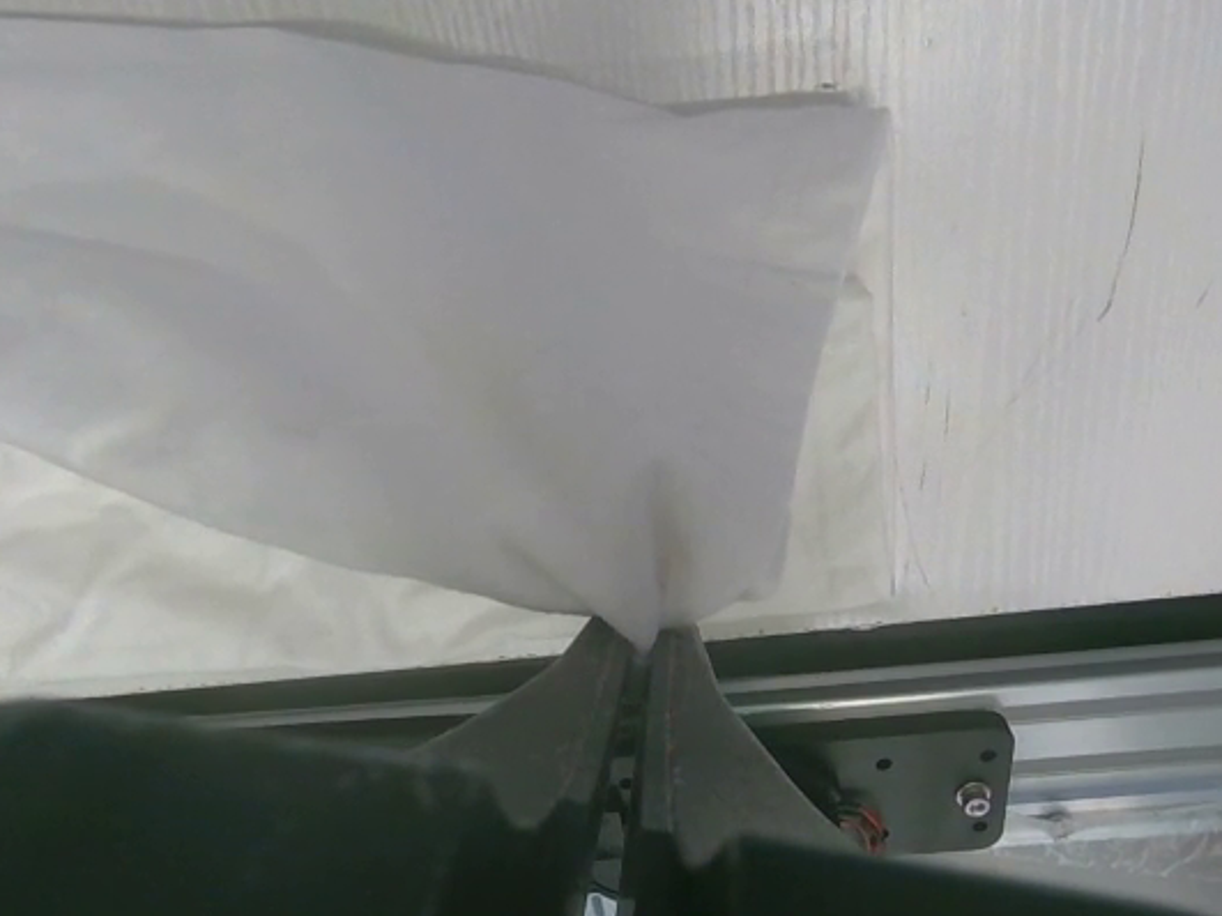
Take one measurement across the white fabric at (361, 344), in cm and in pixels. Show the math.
True size ≈ 16.9 cm
Opposite edges: (333, 561), (400, 56)
Size in the image = sqrt((400 - 333)^2 + (561 - 56)^2) = 509 px
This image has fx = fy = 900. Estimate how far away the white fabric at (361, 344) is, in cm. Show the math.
Depth = focal length * true size / size in the image = 900 * 16.9 / 509 = 29.9 cm
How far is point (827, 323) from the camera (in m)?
0.287
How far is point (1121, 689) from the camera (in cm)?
39.9
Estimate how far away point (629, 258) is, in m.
0.272
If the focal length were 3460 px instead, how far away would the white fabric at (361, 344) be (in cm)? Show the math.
Depth = focal length * true size / size in the image = 3460 * 16.9 / 509 = 114.9 cm
